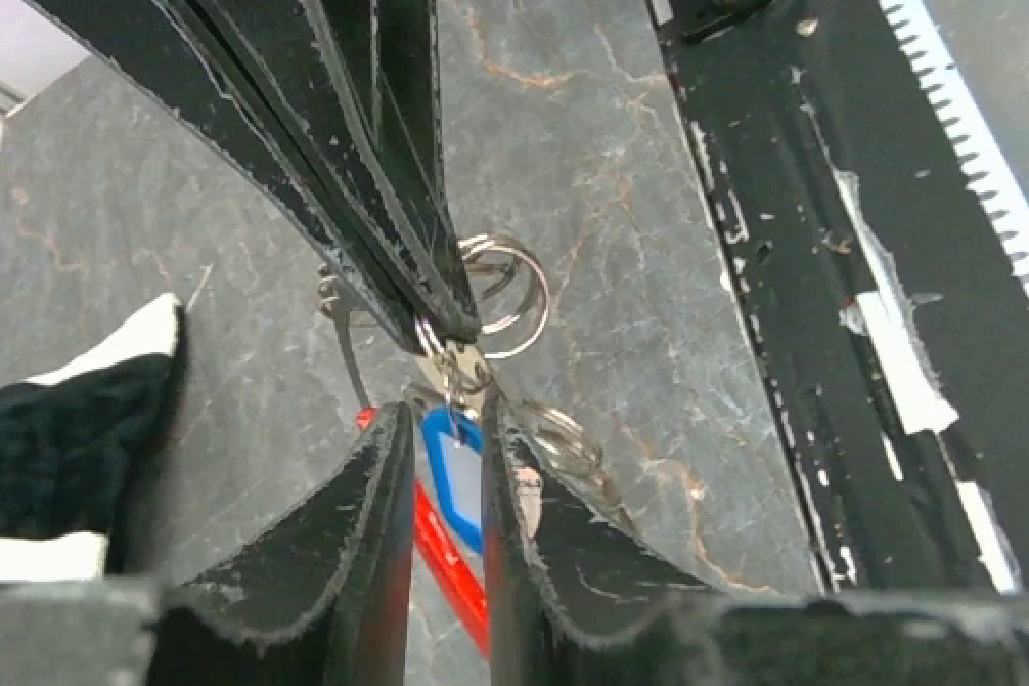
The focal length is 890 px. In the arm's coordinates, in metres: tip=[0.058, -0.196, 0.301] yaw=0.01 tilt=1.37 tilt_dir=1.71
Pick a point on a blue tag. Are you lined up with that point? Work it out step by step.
Blue tag: pixel (451, 431)
Spot straight below the gripper: (833, 606)
Error right in the image ~ -0.011 m
Error up in the image ~ 0.005 m
Image right, in the arm's axes = (cos(yaw), sin(yaw)) = (cos(0.01), sin(0.01)) = (1.000, 0.010)
Image up, in the arm's axes = (-sin(yaw), cos(yaw)) = (-0.010, 1.000)
Move = error right * image right + error up * image up = -0.011 * (1.000, 0.010) + 0.005 * (-0.010, 1.000) = (-0.011, 0.005) m
Target = tip + move = (0.058, -0.196) + (-0.011, 0.005) = (0.047, -0.191) m
Distance to move = sqrt((-0.011)**2 + 0.005**2) = 0.012 m
Lined up (within 0.02 m)? 0.012 < 0.02, so yes
